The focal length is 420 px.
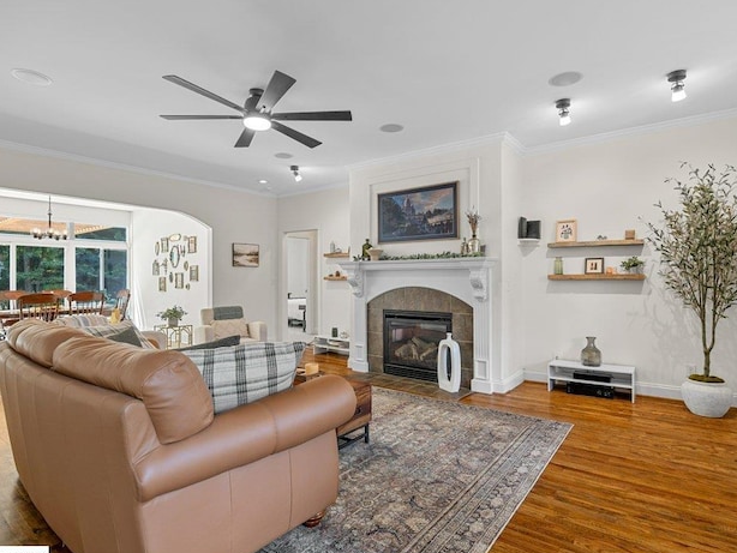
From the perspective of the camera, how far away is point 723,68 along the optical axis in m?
3.29

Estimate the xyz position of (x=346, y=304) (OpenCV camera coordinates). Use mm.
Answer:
(-364, 452, 6847)

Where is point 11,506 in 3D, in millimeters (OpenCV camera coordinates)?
(-2005, 1294, 2325)

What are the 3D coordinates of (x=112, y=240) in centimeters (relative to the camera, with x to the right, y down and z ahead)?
(-569, -80, 928)

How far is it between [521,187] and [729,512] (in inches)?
148

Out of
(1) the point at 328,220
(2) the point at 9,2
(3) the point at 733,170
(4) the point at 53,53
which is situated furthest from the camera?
(1) the point at 328,220

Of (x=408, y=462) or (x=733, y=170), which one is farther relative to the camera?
(x=733, y=170)

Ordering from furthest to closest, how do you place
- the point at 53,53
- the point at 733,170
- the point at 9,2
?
the point at 733,170
the point at 53,53
the point at 9,2

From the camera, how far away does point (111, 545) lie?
1549mm

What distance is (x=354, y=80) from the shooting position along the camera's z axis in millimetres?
3410

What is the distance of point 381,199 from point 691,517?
440cm

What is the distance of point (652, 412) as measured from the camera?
401cm

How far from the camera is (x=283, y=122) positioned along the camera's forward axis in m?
4.37

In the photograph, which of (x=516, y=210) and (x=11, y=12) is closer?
(x=11, y=12)

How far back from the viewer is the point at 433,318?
5.20 m

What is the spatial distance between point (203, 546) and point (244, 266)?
19.8ft

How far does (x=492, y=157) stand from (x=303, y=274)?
6688 mm

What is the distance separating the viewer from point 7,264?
798cm

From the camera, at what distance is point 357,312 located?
5.84m

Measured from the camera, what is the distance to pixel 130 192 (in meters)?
5.70

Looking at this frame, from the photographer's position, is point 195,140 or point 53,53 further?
point 195,140

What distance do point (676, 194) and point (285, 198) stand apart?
5.83 m

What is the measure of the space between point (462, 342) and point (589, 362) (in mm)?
1368
